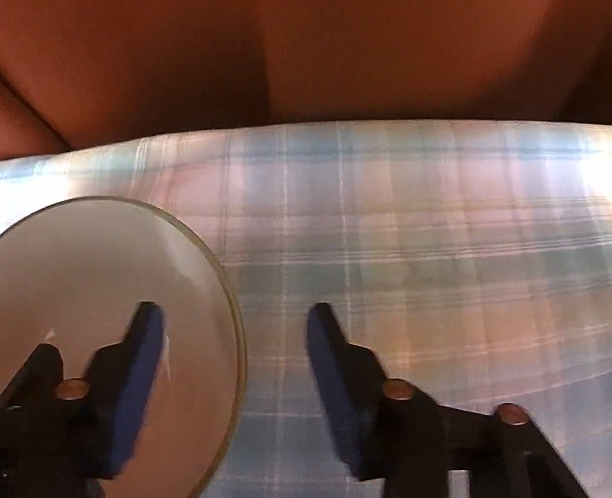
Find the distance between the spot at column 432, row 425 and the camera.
0.075 m.
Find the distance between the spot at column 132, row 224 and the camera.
0.129 m.
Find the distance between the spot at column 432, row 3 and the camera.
0.166 m.
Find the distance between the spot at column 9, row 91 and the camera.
0.176 m.
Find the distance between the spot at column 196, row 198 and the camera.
0.206 m.
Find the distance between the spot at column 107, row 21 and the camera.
0.153 m.
